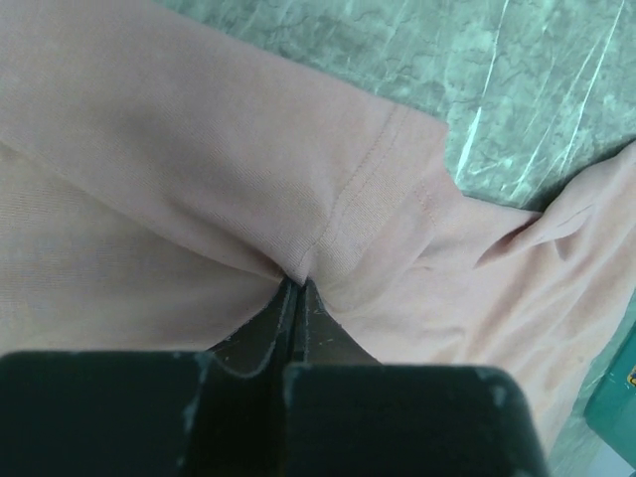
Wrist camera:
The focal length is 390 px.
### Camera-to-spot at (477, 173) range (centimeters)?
around 20.9 centimeters

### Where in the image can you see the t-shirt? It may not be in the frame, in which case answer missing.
(199, 149)

